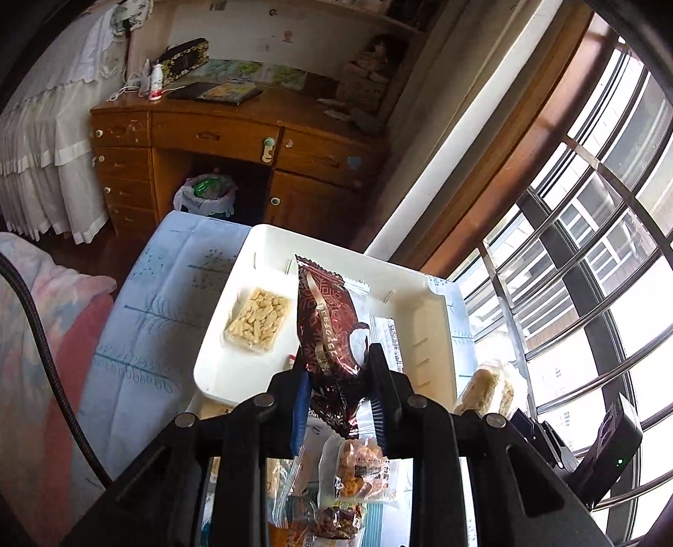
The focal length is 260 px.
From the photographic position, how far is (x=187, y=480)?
0.041 meters

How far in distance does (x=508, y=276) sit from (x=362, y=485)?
546mm

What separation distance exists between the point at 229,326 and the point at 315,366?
0.267m

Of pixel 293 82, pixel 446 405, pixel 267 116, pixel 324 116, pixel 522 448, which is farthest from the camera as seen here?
pixel 293 82

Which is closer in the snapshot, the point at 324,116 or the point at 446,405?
the point at 446,405

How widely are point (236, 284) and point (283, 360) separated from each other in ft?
0.396

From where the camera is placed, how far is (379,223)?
0.735m

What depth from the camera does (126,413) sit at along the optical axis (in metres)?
0.215

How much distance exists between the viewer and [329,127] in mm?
766

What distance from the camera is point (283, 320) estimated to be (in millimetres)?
346

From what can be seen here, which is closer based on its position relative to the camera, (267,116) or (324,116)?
(267,116)

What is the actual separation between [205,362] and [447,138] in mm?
584

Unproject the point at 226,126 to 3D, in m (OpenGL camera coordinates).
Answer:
(-0.351, 0.475, -0.692)

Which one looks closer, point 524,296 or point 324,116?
point 524,296

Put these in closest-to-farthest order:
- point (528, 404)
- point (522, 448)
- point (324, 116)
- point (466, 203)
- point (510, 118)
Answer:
point (522, 448)
point (528, 404)
point (510, 118)
point (466, 203)
point (324, 116)

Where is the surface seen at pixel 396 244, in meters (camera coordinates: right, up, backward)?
(0.186, 0.091, -0.801)

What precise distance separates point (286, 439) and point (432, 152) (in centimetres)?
59.7

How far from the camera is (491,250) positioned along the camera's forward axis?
61.3 centimetres

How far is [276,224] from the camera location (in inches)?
39.72

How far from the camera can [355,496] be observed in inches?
8.74

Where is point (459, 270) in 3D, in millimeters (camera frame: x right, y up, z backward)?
(371, 10, -728)

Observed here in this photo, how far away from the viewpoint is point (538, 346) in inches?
15.44

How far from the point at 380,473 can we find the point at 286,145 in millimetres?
855
